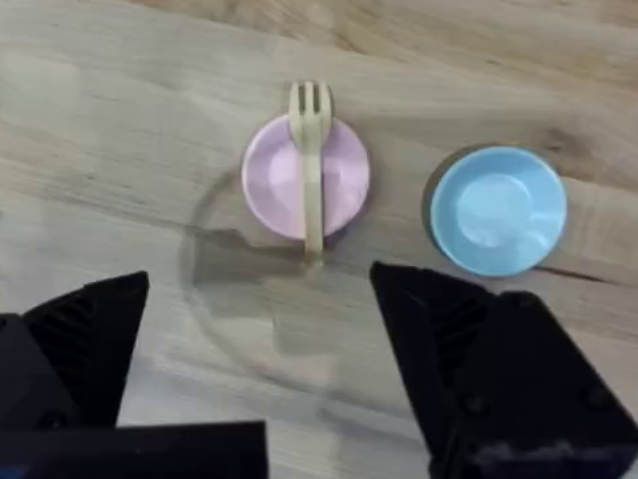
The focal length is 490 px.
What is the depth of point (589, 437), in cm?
9.5
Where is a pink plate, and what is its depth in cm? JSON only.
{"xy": [271, 181], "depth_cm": 31.0}
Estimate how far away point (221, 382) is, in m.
0.338
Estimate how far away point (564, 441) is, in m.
0.094
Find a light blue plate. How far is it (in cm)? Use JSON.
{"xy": [499, 194], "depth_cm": 29.8}
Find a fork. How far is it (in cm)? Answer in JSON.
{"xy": [310, 101], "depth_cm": 29.8}
